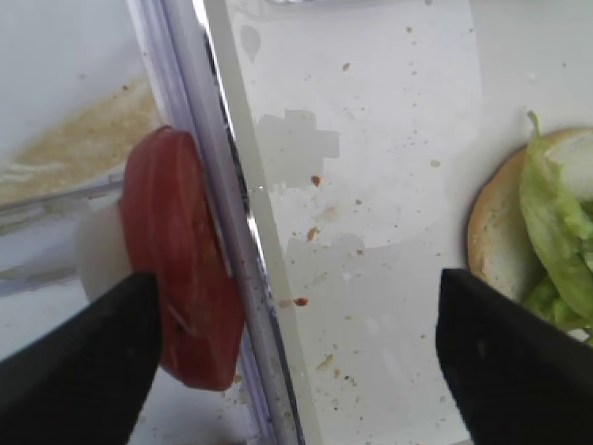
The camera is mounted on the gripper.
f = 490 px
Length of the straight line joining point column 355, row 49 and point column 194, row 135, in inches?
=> Approx. 2.7 inches.
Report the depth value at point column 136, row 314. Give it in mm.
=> Approx. 105 millimetres.
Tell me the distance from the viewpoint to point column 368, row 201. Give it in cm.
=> Approx. 20.4 centimetres.
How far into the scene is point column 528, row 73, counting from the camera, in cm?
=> Approx. 19.7 centimetres.
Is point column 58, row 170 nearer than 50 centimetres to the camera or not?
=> Yes.
